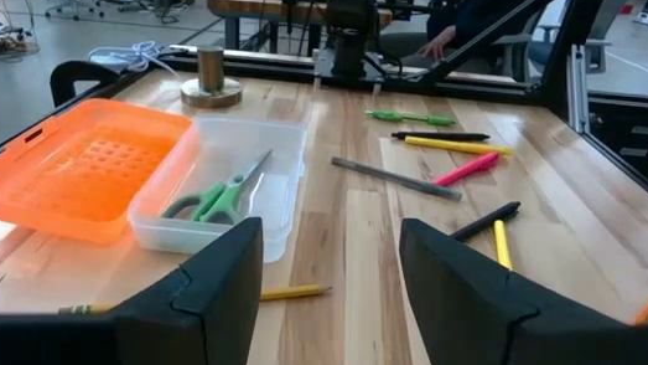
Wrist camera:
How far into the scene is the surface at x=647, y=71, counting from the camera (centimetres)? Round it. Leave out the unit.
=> 347
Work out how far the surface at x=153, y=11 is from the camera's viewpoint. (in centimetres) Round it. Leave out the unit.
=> 462
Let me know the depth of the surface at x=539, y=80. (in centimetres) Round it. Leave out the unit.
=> 76
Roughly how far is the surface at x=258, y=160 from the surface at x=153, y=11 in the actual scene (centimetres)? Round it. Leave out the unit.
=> 503
